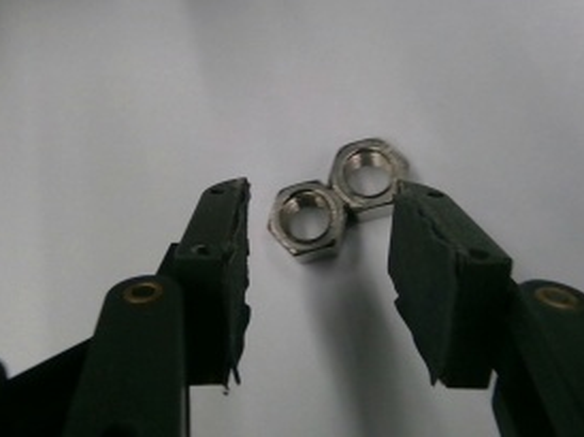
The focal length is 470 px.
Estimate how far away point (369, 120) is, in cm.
15.3
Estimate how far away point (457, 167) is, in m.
0.141
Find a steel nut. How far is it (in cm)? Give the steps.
Pixel: (307, 197)
Opposite edges: (307, 182), (307, 261)
Span in pixels = 261 - 182 = 79 px
True span: about 2.3 cm
Distance from the camera = focal length * true span / span in pixels = 470 * 2.3 / 79 = 13.7 cm
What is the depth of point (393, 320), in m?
0.130
